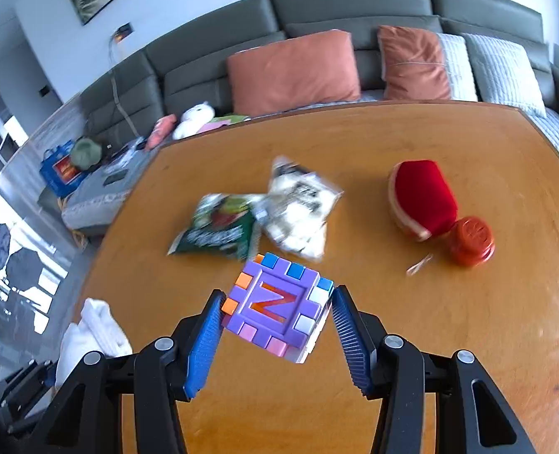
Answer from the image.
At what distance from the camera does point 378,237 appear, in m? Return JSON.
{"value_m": 0.227}
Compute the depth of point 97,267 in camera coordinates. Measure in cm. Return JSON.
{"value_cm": 31.9}
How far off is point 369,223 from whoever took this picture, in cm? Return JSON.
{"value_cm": 23.9}
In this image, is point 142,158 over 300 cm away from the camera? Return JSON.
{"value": false}
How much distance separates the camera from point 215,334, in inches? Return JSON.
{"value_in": 3.6}
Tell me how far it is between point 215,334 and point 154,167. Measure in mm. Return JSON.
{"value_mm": 453}
